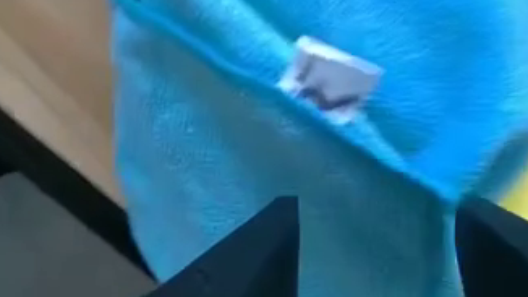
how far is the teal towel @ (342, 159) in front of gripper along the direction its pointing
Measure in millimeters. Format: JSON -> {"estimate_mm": 21}
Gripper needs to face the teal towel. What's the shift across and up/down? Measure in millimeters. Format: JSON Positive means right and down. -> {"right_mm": -9, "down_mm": -4}
